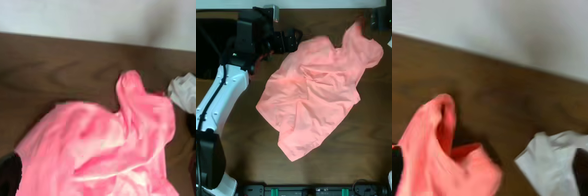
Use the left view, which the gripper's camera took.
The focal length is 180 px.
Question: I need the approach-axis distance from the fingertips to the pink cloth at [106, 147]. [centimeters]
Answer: Approximately 20.1 cm.

